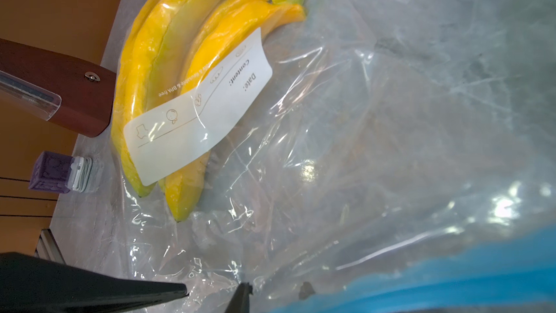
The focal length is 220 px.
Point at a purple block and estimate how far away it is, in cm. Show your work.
Location: (51, 172)
Edge pixels: (48, 191), (53, 152)
Size in the image = √((53 - 48)² + (191 - 152)²) = 39 px
Physical size ≈ 7.1 cm
Distance from the camera = focal length · physical size / size in the image = 220 · 7.1 / 39 = 40.1 cm
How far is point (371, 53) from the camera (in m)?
0.139
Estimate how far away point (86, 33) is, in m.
0.506
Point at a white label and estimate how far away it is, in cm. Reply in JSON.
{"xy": [201, 113], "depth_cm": 15.9}
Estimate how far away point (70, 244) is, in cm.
38.7
